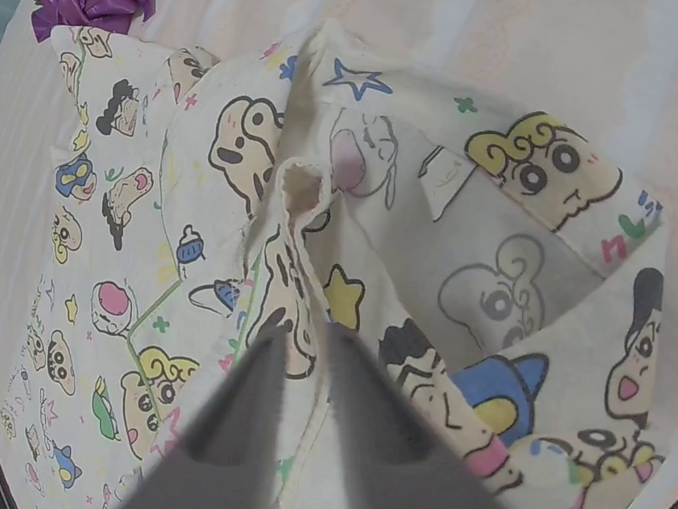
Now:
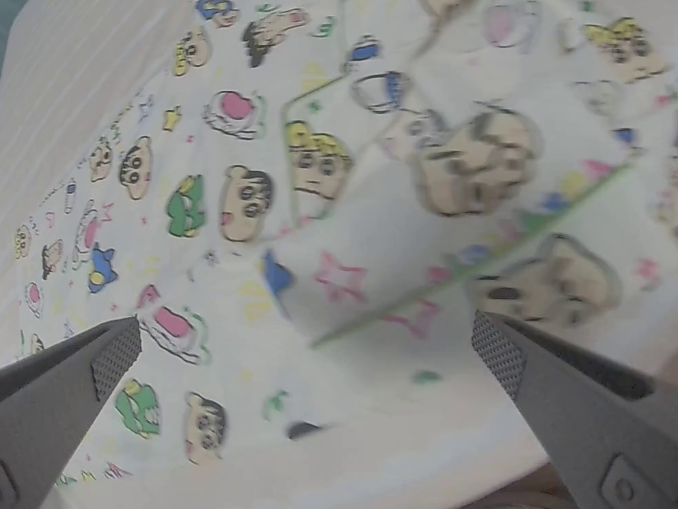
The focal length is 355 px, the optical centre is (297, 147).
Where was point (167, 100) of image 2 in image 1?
[63, 288]
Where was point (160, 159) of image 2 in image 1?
[75, 355]
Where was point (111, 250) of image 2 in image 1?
[67, 446]
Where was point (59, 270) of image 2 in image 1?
[42, 455]
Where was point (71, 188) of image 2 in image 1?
[24, 375]
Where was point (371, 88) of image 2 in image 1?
[206, 301]
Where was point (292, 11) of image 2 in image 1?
[136, 173]
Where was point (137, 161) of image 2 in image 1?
[59, 356]
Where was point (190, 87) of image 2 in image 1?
[76, 275]
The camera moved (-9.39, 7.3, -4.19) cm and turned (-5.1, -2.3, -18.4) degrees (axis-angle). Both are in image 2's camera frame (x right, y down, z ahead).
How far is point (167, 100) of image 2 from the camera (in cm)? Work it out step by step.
Same point in image 1: (63, 288)
Lens distortion: too large to triangulate
Estimated depth ≈ 31.8 cm
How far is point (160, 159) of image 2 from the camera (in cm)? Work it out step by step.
Same point in image 1: (75, 355)
Lens distortion: too large to triangulate
Estimated depth ≈ 29.5 cm
